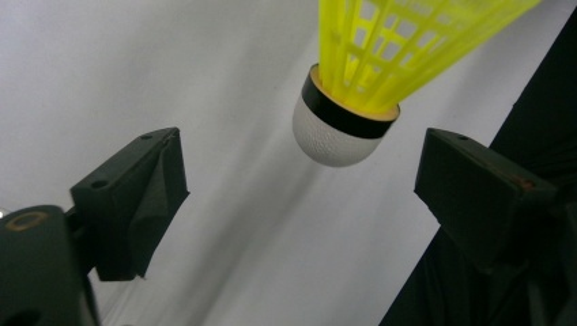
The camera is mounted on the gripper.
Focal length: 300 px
**How much distance separates the camera from the point at <459, 147>? Tell me briefly.**
About 8.1 cm.

**How far is the point at <459, 147> located from the point at <557, 106>? Tell me briefly.**
Somewhere around 21.0 cm.

**Depth of the point at <476, 99> minus depth of the point at <203, 121>? Tell me briefly.**
2.3 cm.

